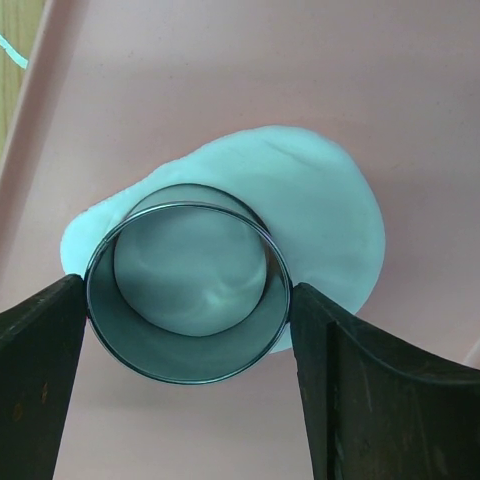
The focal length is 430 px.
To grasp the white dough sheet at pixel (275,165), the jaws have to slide right.
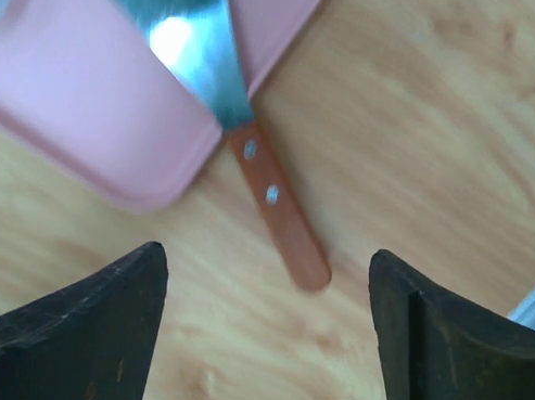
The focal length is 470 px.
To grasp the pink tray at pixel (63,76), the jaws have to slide left.
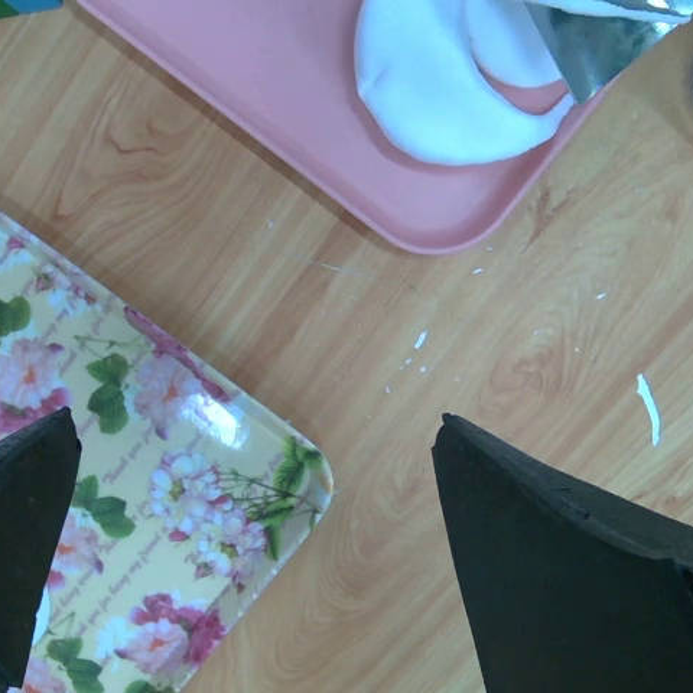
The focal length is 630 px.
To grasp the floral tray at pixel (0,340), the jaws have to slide left.
